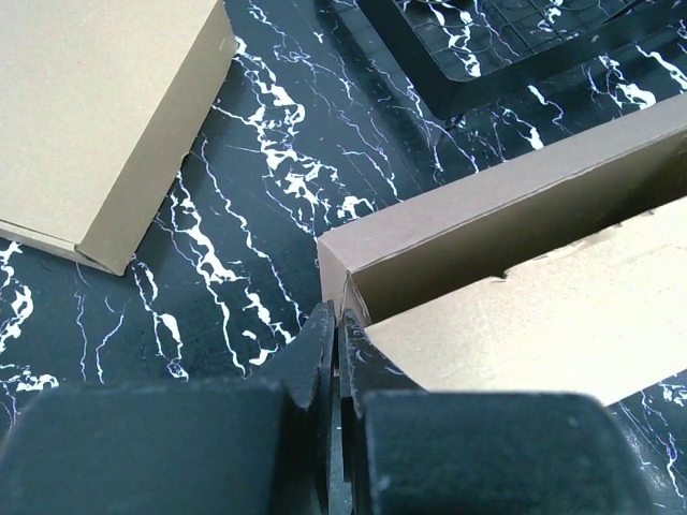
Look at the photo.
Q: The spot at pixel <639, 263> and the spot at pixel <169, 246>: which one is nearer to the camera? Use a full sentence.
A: Of the spot at pixel <639, 263> and the spot at pixel <169, 246>, the shallower in depth is the spot at pixel <639, 263>.
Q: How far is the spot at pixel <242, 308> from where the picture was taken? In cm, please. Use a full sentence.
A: The photo places the spot at pixel <242, 308> at a depth of 34.3 cm.
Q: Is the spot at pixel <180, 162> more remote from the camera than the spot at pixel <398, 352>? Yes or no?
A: Yes
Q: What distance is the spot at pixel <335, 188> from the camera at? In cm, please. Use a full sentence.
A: Seen from the camera, the spot at pixel <335, 188> lies at a depth of 37.9 cm.
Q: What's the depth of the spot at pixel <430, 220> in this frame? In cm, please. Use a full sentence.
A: The spot at pixel <430, 220> appears at a camera distance of 16.7 cm.
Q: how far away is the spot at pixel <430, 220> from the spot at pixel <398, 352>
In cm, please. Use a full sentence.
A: The direct distance between the spot at pixel <398, 352> and the spot at pixel <430, 220> works out to 5.4 cm.
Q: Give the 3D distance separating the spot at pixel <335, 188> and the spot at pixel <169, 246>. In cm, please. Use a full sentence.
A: Between the spot at pixel <335, 188> and the spot at pixel <169, 246>, the distance is 15.3 cm.
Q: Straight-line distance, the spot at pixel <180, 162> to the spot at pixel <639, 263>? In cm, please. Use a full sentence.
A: The distance separating the spot at pixel <180, 162> and the spot at pixel <639, 263> is roughly 35.6 cm.
